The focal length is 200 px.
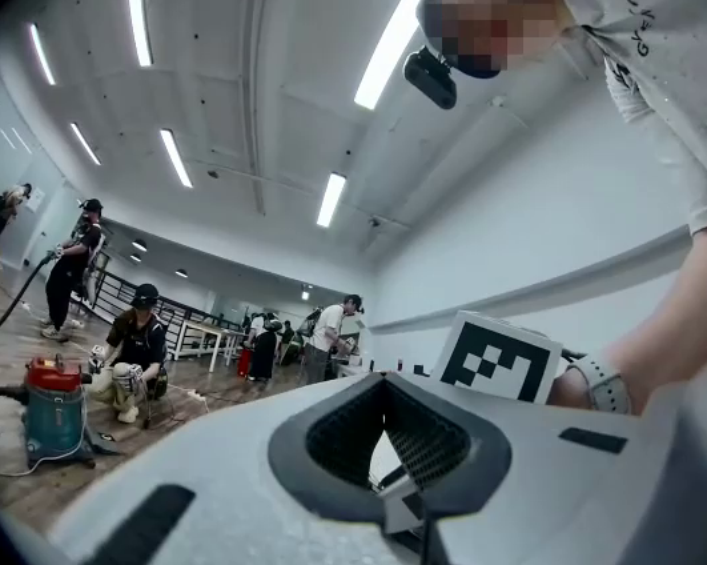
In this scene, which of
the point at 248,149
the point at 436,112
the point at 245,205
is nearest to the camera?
the point at 436,112

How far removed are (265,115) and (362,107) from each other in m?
1.425

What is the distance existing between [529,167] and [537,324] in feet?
4.735

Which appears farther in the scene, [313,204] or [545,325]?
[313,204]

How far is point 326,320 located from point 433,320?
4.535ft

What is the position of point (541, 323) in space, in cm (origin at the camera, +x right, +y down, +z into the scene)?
(141.9, 33.2, 113.7)

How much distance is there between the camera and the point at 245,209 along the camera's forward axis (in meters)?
4.471

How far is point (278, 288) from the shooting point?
6.385m

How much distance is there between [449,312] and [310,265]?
10.828ft

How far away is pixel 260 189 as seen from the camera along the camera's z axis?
3.771 metres

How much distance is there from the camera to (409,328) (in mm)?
3044

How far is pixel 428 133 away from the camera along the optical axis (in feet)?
6.751

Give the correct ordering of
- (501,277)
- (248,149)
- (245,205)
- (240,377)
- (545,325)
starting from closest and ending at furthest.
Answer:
1. (545,325)
2. (501,277)
3. (248,149)
4. (240,377)
5. (245,205)

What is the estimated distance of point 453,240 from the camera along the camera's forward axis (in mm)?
2256

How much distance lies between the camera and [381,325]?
3794 mm

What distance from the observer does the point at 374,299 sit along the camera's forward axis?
4.455m

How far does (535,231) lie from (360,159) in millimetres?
2337

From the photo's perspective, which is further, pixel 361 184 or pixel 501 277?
pixel 361 184

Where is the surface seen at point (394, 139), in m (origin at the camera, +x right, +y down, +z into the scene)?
(0.497, -1.894, 2.258)

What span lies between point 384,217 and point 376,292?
1.783 meters

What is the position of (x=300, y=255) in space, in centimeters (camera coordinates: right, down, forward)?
(-123.6, -62.4, 460.9)

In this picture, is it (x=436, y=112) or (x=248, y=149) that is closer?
(x=436, y=112)

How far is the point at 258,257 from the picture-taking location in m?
4.354
